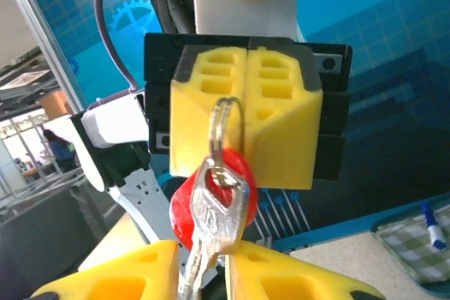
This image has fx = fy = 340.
gap fingertips the keys at 212,214 (cm): 1.9
the red tag at 182,222 fingertip range (cm): 1.1
